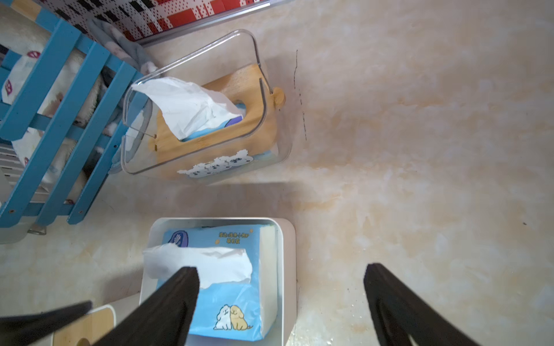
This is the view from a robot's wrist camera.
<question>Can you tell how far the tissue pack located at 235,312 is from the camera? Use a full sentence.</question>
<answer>The distance between the lens and the tissue pack located at 235,312 is 18.9 cm.</answer>
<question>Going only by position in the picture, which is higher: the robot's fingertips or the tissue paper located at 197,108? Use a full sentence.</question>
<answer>The tissue paper located at 197,108 is higher in the picture.</answer>
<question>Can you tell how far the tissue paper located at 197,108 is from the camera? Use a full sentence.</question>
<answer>The distance between the lens and the tissue paper located at 197,108 is 25.0 cm.</answer>
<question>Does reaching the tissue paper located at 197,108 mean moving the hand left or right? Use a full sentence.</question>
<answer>The lateral correction needed for the tissue paper located at 197,108 is to the left.</answer>
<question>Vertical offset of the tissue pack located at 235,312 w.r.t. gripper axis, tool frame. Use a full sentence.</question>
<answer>The up/down offset of the tissue pack located at 235,312 from the tool axis, in the tool frame, is 11.3 cm down.</answer>
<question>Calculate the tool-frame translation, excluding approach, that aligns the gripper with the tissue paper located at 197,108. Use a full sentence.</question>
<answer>Aligning the claw with the tissue paper located at 197,108 in the gripper's own frame takes 10.8 cm left and 4.2 cm up.</answer>
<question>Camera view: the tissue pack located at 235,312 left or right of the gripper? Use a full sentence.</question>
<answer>To bring the tool in line with the tissue pack located at 235,312, nudge it left.</answer>
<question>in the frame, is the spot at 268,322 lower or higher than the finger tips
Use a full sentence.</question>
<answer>The spot at 268,322 is lower in the frame.</answer>
